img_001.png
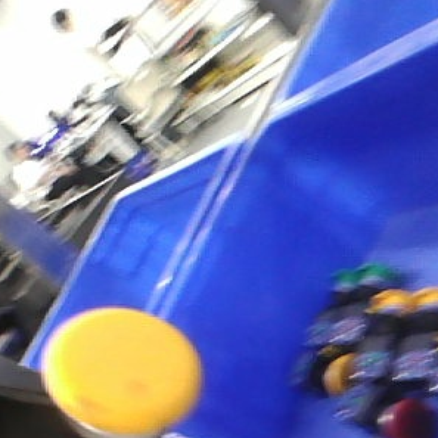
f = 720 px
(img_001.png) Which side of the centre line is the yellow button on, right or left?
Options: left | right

left

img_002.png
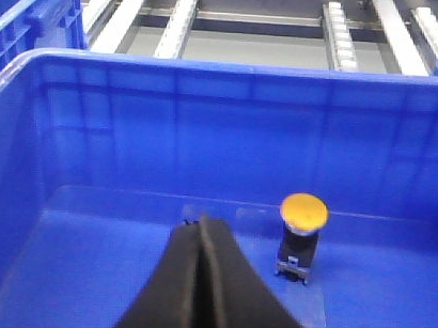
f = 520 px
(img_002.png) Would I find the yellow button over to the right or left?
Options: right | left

right

